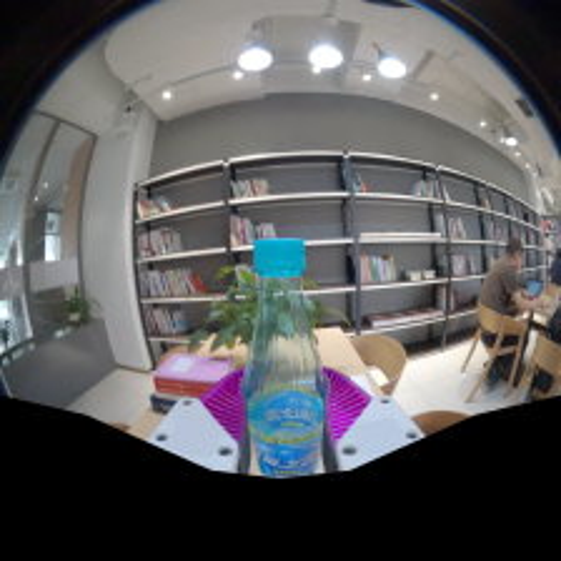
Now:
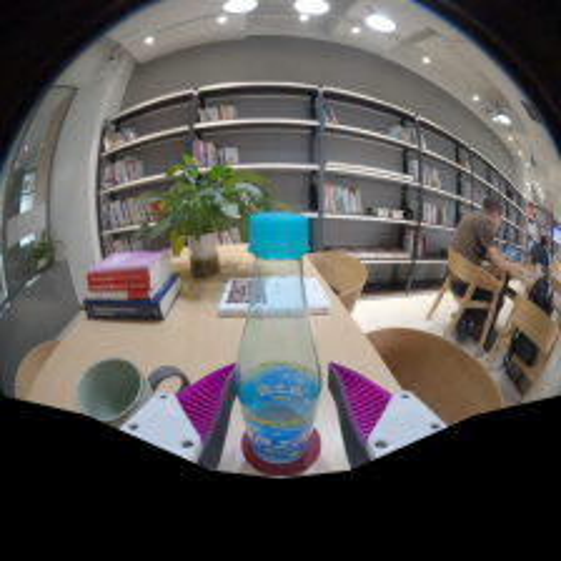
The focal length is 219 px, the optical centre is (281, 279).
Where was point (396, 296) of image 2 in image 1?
[433, 354]
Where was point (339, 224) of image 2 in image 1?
[376, 294]
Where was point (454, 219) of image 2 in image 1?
[481, 263]
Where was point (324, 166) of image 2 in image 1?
[358, 239]
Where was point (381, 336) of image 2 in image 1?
[419, 419]
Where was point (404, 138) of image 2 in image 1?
[429, 195]
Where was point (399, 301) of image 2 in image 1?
[435, 358]
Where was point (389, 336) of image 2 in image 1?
[425, 418]
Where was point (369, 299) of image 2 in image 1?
[407, 361]
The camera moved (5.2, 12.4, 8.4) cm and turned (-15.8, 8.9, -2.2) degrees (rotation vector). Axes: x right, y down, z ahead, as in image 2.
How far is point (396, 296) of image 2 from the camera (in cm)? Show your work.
Match in image 1: (433, 354)
Lens distortion: too large to triangulate
Estimated depth ≈ 220.4 cm
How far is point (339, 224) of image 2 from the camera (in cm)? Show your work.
Match in image 1: (376, 294)
Lens distortion: too large to triangulate
Estimated depth ≈ 212.8 cm
